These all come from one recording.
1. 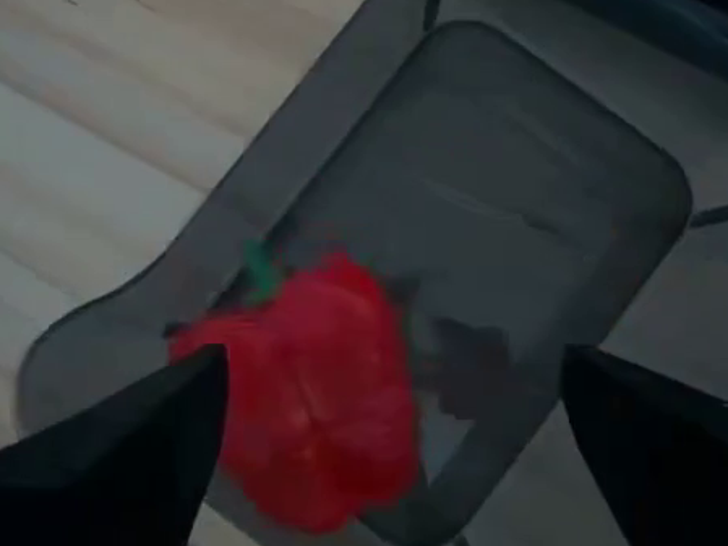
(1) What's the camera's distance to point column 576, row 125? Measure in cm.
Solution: 19.8 centimetres
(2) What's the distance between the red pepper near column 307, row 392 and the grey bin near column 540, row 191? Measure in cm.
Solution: 12.0 centimetres
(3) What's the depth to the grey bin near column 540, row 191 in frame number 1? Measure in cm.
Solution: 19.6 centimetres
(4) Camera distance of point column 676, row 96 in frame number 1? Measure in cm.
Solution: 19.8 centimetres
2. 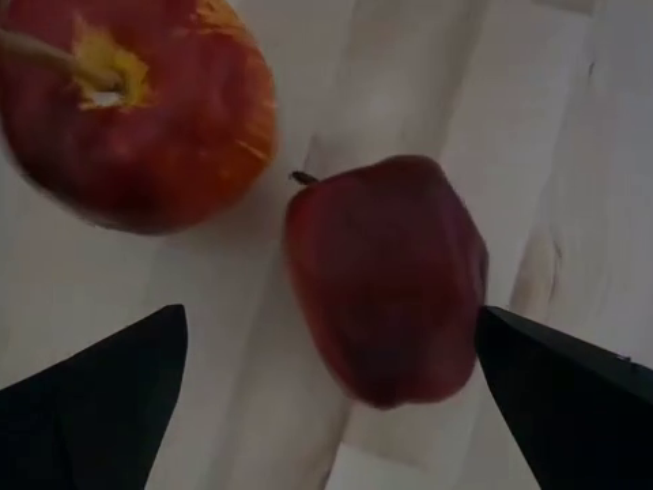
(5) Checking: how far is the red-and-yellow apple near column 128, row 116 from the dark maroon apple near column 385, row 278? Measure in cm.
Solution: 7.2 centimetres
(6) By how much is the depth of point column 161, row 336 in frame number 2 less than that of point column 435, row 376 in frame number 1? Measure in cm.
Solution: 10.5 centimetres
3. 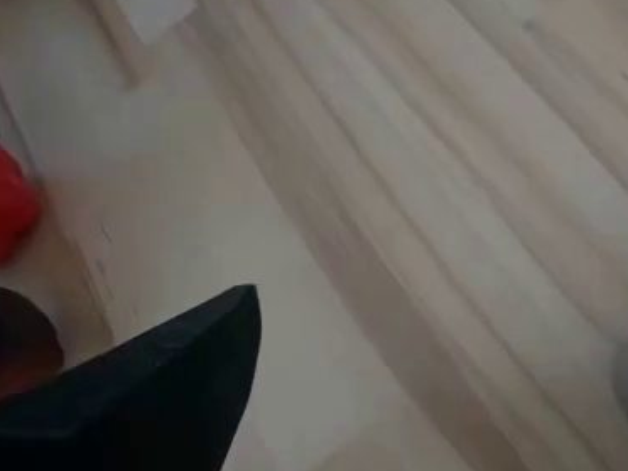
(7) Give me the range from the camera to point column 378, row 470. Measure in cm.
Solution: 24.5 centimetres
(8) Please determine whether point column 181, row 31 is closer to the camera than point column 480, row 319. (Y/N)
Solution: N
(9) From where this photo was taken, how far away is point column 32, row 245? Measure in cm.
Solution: 33.9 centimetres
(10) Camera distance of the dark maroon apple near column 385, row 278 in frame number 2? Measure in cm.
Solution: 11.4 centimetres
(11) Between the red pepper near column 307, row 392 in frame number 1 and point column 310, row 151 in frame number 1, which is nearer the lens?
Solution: The red pepper near column 307, row 392 in frame number 1
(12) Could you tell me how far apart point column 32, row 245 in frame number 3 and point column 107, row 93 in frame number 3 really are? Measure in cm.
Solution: 9.9 centimetres
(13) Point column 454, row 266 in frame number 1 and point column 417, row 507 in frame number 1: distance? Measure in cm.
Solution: 8.7 centimetres
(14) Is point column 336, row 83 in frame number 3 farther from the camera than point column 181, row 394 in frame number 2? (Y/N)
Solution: Y
